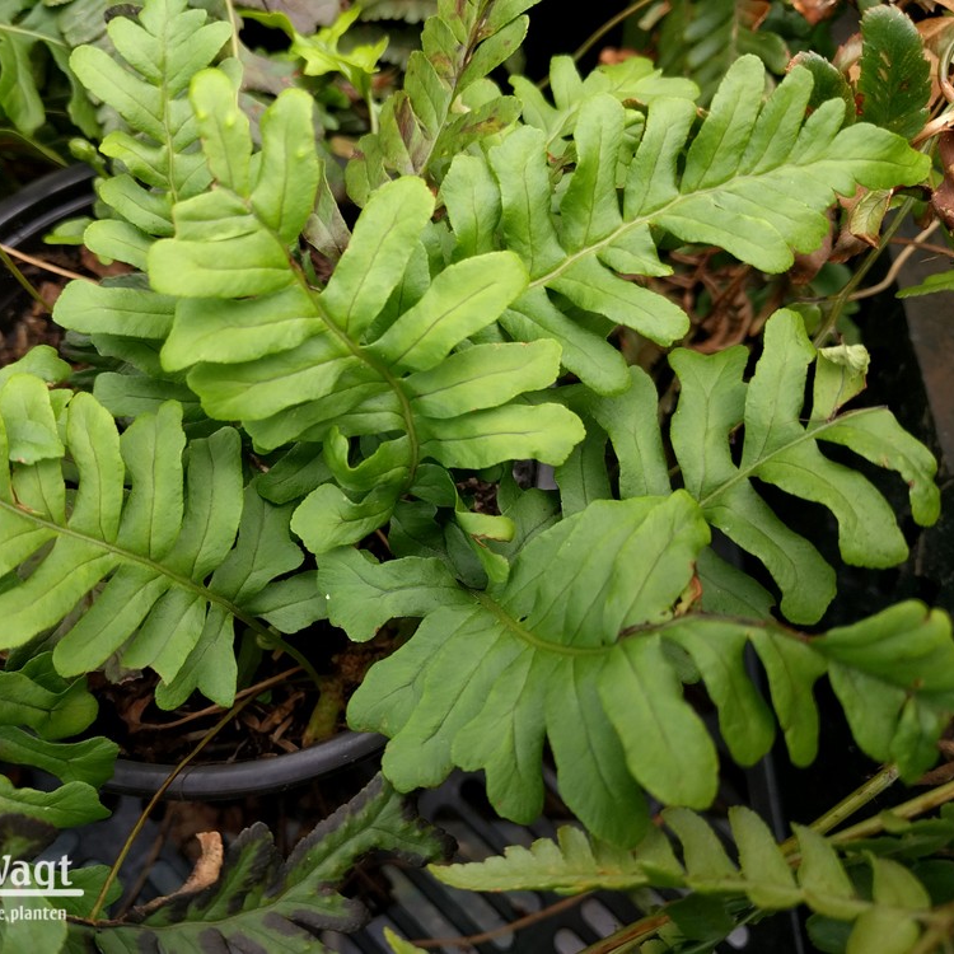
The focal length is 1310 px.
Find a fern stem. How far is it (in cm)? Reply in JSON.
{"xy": [154, 803], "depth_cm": 28.1}
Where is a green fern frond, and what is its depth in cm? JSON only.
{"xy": [620, 669], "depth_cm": 21.5}
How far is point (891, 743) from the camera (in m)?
0.203
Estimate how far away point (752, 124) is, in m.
0.252
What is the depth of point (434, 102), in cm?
27.6
